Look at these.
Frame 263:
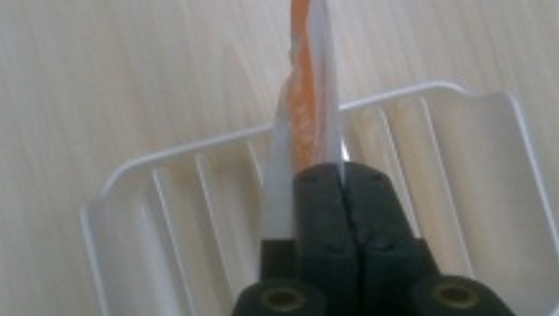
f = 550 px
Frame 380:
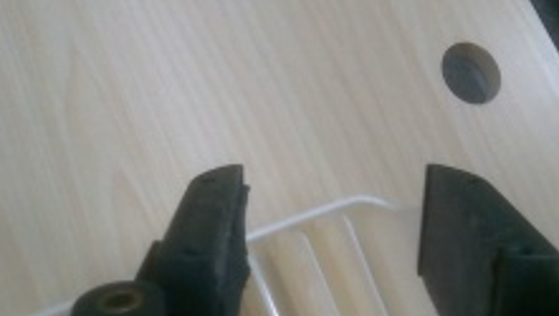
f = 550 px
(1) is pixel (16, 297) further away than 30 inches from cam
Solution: No.
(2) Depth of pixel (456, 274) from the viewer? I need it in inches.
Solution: 3 inches.
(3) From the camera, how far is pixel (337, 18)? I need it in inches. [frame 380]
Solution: 15 inches.
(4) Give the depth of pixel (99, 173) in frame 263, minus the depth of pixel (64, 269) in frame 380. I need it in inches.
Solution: 2 inches.
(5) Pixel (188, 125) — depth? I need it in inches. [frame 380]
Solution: 14 inches.
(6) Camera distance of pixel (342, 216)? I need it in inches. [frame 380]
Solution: 14 inches.
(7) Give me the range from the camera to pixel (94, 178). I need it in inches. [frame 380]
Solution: 13 inches.
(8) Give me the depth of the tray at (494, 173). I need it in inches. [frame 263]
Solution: 15 inches.
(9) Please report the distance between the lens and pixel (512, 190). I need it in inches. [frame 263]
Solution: 15 inches.
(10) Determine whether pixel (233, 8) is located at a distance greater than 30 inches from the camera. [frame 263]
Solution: No.
